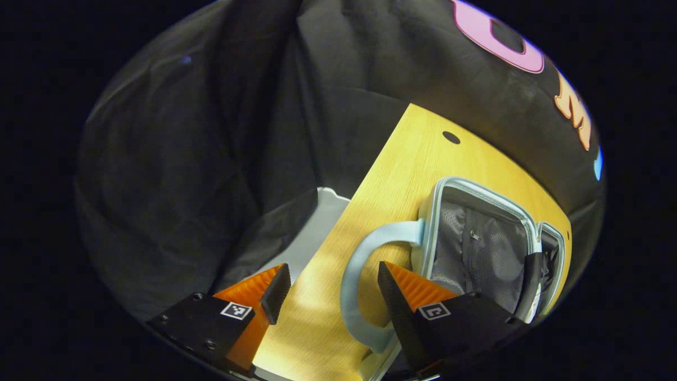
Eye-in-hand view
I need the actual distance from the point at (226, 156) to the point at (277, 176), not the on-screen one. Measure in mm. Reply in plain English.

The distance of the point at (226, 156) from the point at (277, 176) is about 230 mm.

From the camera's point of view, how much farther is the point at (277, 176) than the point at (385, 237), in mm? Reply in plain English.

The point at (277, 176) is farther from the camera than the point at (385, 237) by 394 mm.

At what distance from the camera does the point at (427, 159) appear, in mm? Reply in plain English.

The camera sees the point at (427, 159) at a depth of 302 mm.

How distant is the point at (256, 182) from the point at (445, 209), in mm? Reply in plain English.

The real-world distance between the point at (445, 209) and the point at (256, 182) is approximately 484 mm.

